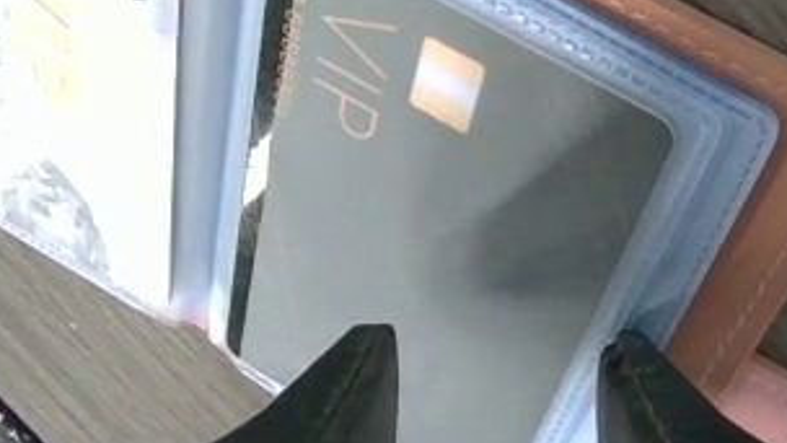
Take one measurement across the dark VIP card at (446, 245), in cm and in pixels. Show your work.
Real span: about 5.3 cm
Edges: (255, 145), (594, 323)
Span in pixels = sqrt((594 - 255)^2 + (323 - 145)^2) = 383 px
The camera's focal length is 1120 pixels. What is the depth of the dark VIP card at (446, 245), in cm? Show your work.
Depth = focal length * real span / span in pixels = 1120 * 5.3 / 383 = 15.5 cm
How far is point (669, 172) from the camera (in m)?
0.13
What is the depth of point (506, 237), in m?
0.14
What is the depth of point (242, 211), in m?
0.17
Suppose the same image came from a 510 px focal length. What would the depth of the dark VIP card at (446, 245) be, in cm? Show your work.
Depth = focal length * real span / span in pixels = 510 * 5.3 / 383 = 7.1 cm
